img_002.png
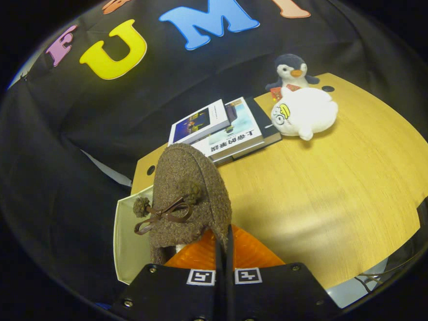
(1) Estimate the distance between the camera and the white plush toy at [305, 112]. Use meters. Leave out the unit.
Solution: 0.346
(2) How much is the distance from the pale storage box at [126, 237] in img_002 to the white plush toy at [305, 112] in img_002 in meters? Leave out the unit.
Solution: 0.591
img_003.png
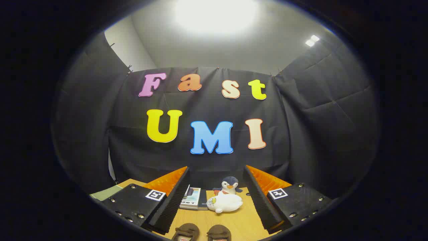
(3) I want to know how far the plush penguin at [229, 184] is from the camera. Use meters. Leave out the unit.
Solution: 0.555
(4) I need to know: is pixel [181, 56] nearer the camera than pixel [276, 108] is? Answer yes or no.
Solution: No.
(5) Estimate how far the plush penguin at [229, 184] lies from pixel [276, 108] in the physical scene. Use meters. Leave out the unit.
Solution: 0.893
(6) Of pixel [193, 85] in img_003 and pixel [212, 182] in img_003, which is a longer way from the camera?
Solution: pixel [193, 85] in img_003
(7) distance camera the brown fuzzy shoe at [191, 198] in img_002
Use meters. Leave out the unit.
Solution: 0.134
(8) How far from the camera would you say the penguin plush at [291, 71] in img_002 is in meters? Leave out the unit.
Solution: 0.363
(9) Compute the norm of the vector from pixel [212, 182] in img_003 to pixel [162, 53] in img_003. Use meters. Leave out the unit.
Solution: 2.892
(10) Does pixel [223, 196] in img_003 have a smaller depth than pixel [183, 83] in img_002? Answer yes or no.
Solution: Yes.
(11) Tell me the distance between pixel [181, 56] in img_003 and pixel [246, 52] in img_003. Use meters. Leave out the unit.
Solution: 1.436
